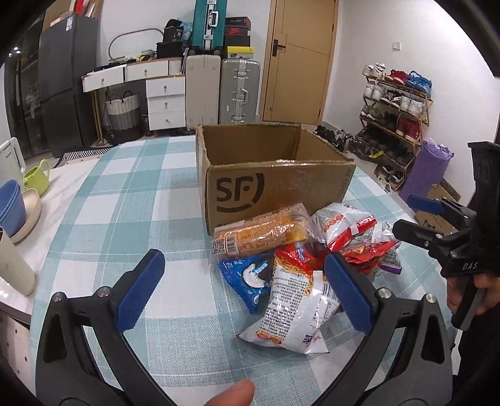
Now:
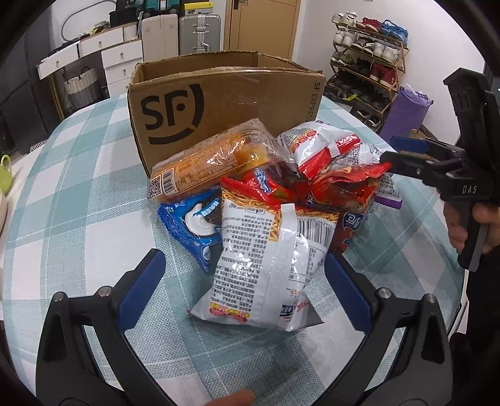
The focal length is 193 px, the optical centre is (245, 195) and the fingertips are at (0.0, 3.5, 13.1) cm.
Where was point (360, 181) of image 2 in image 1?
[366, 260]
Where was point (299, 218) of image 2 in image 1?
[324, 282]
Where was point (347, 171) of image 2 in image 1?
[359, 251]
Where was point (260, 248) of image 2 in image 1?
[297, 299]
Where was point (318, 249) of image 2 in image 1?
[333, 303]
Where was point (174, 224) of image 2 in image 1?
[232, 275]
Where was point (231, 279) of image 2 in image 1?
[276, 316]
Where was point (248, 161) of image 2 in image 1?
[293, 239]
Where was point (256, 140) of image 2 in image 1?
[300, 225]
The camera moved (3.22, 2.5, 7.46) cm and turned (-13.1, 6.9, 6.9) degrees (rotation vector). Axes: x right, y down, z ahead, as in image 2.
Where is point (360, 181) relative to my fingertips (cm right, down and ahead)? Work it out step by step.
Same point in image 1: (366, 260)
Lens distortion: too large to triangulate
Depth ≈ 12.6 cm
Right of the camera ≈ 8.6 cm
Down from the camera ≈ -1.0 cm
From the fingertips = (right, down, depth) − fingertips = (8.6, -1.0, 12.6) − (0.0, 3.5, 13.1) = (8.6, -4.5, -0.5) cm
Between the fingers? no
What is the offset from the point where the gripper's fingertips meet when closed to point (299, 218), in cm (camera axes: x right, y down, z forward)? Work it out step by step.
Same point in image 1: (324, 282)
Lens distortion: too large to triangulate
Depth ≈ 13.1 cm
Right of the camera = (x − centre x) × depth ÷ focal length = (299 − 245) × 13.1 ÷ 193 = 3.7 cm
Down from the camera = (y − centre y) × depth ÷ focal length = (218 − 195) × 13.1 ÷ 193 = 1.6 cm
From the fingertips = (right, down, depth) − fingertips = (3.7, 1.6, 13.1) − (0.0, 3.5, 13.1) = (3.7, -1.9, 0.0) cm
Between the fingers? no
